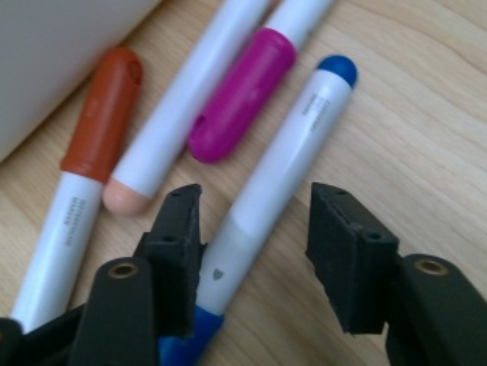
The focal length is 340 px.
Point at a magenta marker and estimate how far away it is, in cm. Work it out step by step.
Position in the image: (262, 66)
Endpoints: (236, 60), (274, 87)
Apparent size = √((274 - 236)² + (87 - 60)²) = 47 px
Physical size ≈ 1.5 cm
Distance from the camera = focal length · physical size / apparent size = 340 · 1.5 / 47 = 10.9 cm
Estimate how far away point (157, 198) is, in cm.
11.7
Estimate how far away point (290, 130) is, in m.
0.104
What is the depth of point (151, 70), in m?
0.127
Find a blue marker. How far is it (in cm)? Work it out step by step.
Position in the image: (279, 175)
Endpoints: (234, 203), (273, 225)
Apparent size = √((273 - 234)² + (225 - 203)²) = 45 px
Physical size ≈ 1.4 cm
Distance from the camera = focal length · physical size / apparent size = 340 · 1.4 / 45 = 10.6 cm
